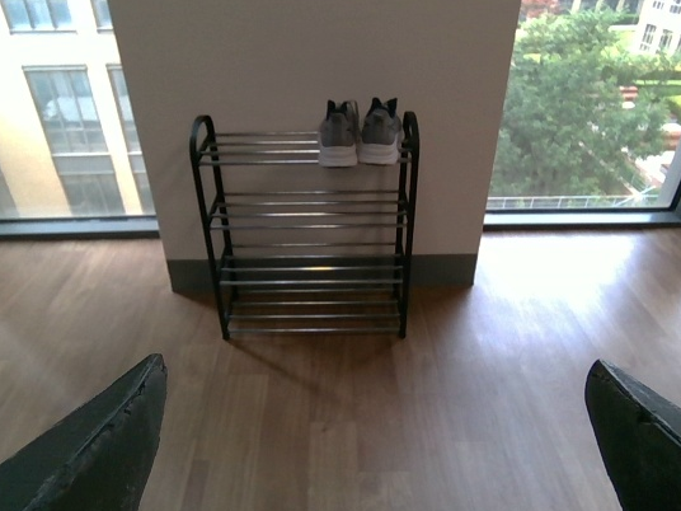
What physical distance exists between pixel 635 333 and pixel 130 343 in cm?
124.2

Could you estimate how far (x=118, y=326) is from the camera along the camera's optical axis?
49.49 inches

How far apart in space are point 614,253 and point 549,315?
43.3 centimetres

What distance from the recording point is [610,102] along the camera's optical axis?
1.50 m

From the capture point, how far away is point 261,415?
102.8cm

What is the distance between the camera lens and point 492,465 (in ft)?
3.11

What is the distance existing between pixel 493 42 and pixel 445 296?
25.28 inches

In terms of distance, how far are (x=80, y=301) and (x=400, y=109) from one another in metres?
0.97

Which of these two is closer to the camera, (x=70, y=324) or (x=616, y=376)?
(x=616, y=376)

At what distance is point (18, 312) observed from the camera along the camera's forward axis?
130.3 centimetres

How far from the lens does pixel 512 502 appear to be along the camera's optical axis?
88.8 centimetres

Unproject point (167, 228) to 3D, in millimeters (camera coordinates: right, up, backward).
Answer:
(-445, 70, -1294)

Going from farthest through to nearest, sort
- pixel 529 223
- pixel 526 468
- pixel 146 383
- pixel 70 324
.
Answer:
pixel 529 223 > pixel 70 324 > pixel 526 468 > pixel 146 383

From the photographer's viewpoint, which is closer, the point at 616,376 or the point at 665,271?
the point at 616,376

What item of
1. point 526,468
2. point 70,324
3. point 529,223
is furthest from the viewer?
point 529,223

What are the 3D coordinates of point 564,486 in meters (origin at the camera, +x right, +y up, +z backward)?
(0.408, -0.421, -0.915)

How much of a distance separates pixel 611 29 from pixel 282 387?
1292 mm

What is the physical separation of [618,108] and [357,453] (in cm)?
126.7

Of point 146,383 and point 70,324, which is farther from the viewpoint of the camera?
point 70,324

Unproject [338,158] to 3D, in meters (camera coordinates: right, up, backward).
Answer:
(-0.004, 0.205, -1.069)

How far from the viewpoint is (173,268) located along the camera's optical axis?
4.463ft

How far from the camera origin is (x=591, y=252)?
1.58 metres

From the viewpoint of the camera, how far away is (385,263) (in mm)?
1365
